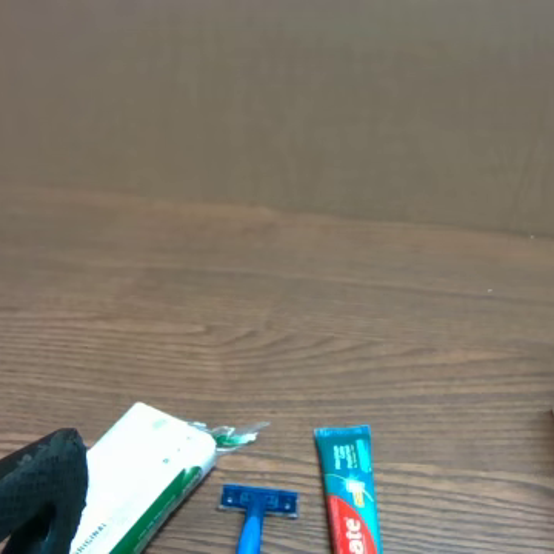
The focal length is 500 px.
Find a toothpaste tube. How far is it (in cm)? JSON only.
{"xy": [342, 443], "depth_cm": 29.9}
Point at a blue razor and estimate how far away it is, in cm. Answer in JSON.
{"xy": [257, 500], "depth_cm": 26.0}
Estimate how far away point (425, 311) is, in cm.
45.2
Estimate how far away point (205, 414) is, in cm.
32.0
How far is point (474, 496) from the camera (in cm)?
28.9
